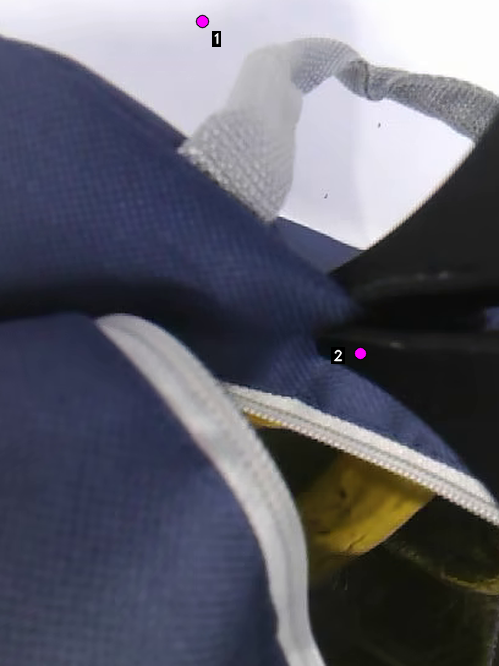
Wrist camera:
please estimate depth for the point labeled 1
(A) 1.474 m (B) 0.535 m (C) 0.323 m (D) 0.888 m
C
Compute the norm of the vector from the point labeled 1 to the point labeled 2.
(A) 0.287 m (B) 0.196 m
A
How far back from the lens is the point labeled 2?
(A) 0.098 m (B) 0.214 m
A
